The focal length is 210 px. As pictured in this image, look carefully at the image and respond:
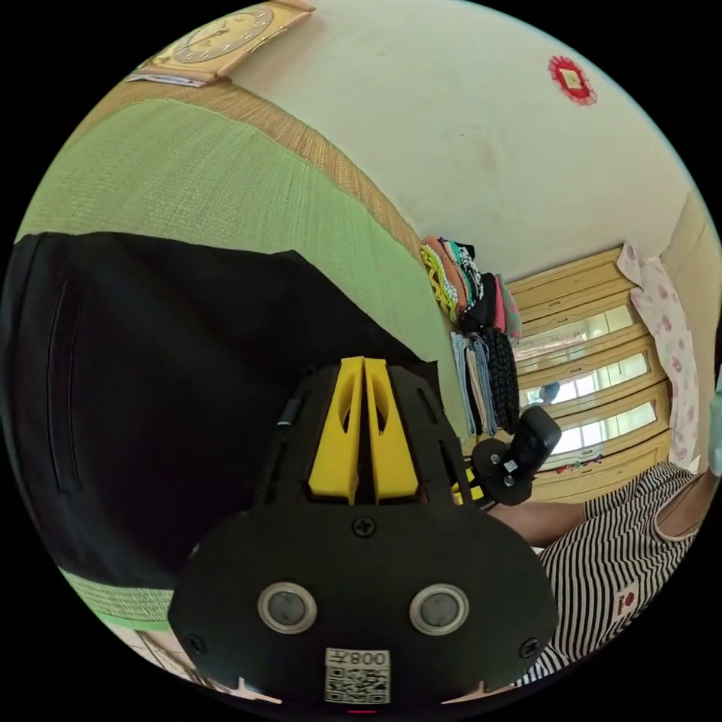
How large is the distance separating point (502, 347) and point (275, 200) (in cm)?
92.6

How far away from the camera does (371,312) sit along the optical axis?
0.443 m

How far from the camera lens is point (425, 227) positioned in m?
1.014

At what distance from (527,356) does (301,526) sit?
2.019 meters

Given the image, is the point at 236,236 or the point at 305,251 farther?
the point at 305,251

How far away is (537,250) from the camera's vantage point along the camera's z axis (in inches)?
44.62

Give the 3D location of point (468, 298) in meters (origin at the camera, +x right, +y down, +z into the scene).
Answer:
(0.495, -0.327, 0.905)

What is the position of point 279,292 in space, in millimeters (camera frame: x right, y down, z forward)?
(-98, -88, 228)

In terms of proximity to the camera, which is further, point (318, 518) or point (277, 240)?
point (277, 240)

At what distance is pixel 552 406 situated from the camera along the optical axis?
1.322 metres

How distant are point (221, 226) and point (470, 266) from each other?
1.053 metres

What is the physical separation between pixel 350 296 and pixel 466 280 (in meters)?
0.786

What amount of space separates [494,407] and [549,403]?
44.77 inches

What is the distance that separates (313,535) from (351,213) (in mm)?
646

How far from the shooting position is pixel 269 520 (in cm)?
4.7

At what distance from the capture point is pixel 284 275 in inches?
9.25

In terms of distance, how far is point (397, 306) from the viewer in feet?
1.826

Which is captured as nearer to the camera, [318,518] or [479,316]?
[318,518]

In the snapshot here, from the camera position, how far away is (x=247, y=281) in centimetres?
19.9

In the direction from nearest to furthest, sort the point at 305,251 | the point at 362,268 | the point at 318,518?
the point at 318,518 < the point at 305,251 < the point at 362,268

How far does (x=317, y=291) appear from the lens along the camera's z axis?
10.78 inches

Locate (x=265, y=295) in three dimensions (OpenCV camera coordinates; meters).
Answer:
(-0.109, -0.081, 0.214)

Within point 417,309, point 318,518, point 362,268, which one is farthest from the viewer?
point 417,309
